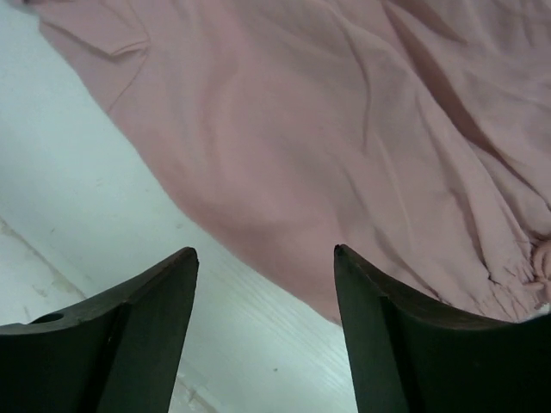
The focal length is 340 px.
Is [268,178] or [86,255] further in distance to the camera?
[86,255]

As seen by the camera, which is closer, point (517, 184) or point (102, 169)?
point (517, 184)

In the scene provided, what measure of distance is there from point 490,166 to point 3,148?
42.4 cm

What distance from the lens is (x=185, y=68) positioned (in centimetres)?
26.2

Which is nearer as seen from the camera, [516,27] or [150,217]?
[516,27]

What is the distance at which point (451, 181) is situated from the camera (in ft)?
0.835

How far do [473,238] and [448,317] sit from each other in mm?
216

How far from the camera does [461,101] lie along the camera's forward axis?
245 millimetres

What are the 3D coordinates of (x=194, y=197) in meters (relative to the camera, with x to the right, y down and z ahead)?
(-0.068, -0.010, 0.281)

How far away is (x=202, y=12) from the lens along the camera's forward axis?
0.249 meters

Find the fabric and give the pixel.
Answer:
(344, 129)

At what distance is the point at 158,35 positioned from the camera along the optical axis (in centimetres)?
26.3

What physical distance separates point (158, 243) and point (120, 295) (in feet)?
0.720

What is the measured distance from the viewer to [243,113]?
25.5cm

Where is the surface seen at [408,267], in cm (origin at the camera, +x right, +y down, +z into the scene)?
(10.2, 4.5, 26.3)

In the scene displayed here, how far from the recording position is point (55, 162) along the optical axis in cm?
31.1

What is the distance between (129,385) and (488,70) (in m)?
0.284

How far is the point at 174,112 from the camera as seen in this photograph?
266mm
